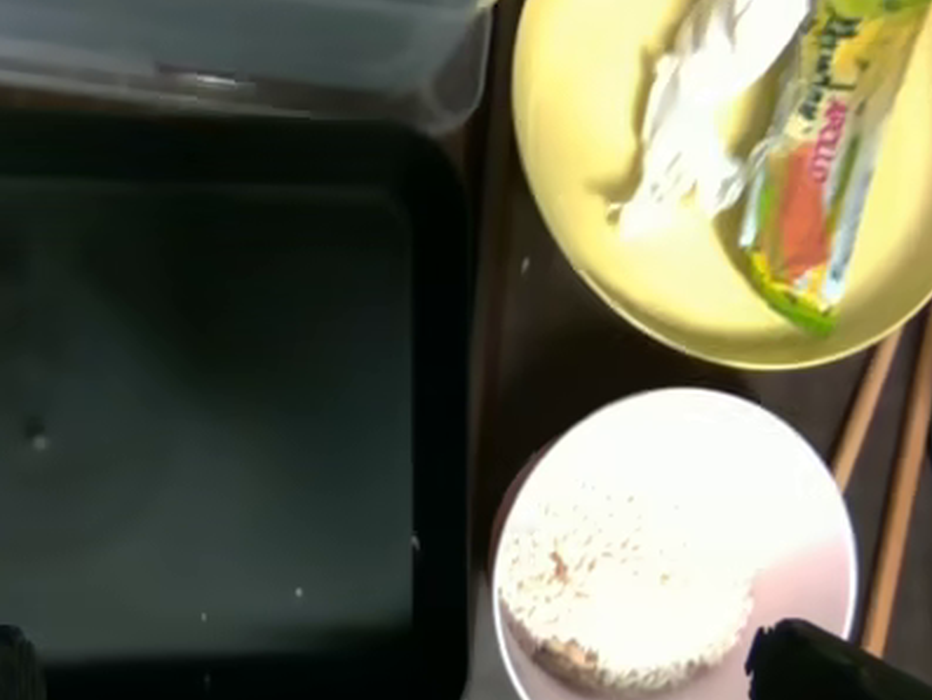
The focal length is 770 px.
Would the white tissue have to move rightward in the picture to reach its centre?
A. no
B. yes
Answer:
A.
Pushed sideways the short way to the frame's border, which border does the black tray at [52, 348] hit, right or left?
A. left
B. right
Answer:
A.
Nudging the white tissue sideways with fingers on its right side in the camera's view: toward the gripper or away from the gripper?
A. toward the gripper
B. away from the gripper
Answer:
A.
